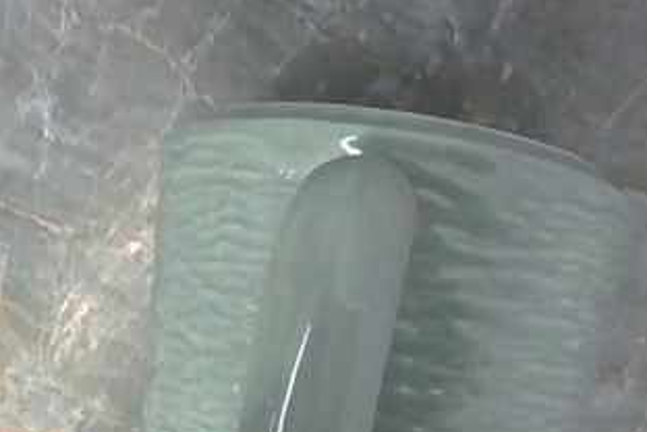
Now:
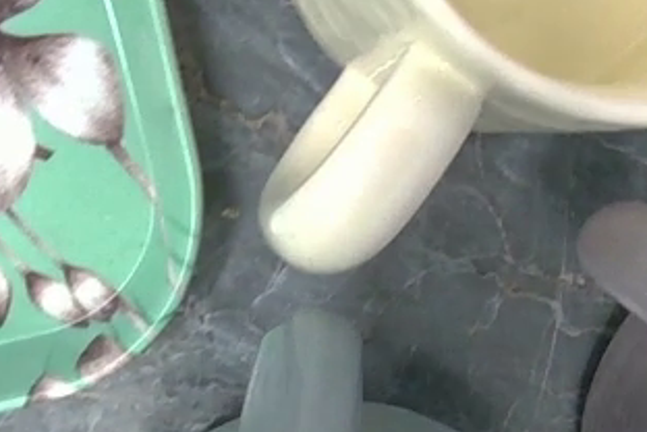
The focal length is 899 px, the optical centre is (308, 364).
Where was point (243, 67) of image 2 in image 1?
out of view
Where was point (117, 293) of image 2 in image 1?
out of view
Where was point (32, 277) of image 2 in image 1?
out of view
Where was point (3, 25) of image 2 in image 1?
out of view
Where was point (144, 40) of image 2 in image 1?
out of view
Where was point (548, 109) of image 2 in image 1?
out of view
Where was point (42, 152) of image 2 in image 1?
out of view
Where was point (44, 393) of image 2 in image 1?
out of view
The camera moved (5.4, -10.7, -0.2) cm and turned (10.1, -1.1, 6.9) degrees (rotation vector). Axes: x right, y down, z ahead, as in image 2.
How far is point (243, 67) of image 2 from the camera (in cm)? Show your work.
Same point in image 1: out of view, so can't triangulate
Estimated depth ≈ 20.1 cm
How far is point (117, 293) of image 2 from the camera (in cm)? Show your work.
Same point in image 1: out of view, so can't triangulate
Estimated depth ≈ 21.0 cm
